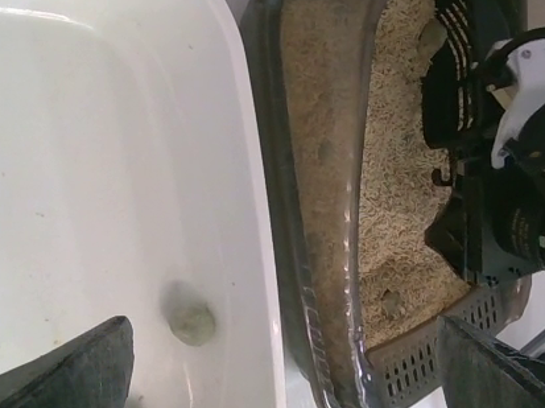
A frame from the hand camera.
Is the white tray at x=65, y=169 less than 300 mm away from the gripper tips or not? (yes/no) Yes
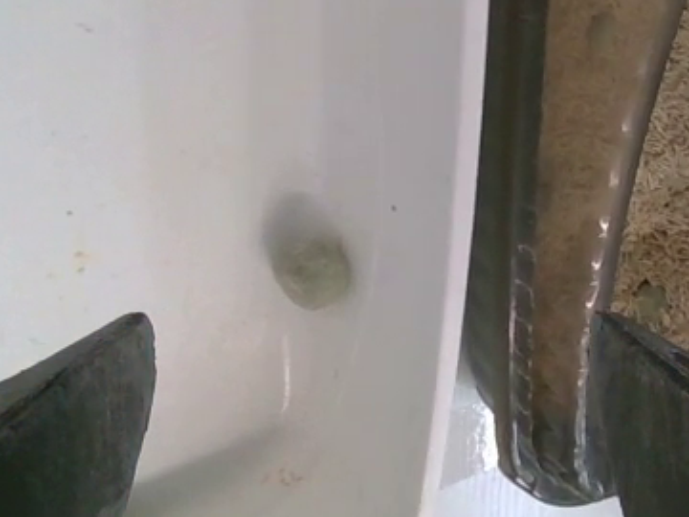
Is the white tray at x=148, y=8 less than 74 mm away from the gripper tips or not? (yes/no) No
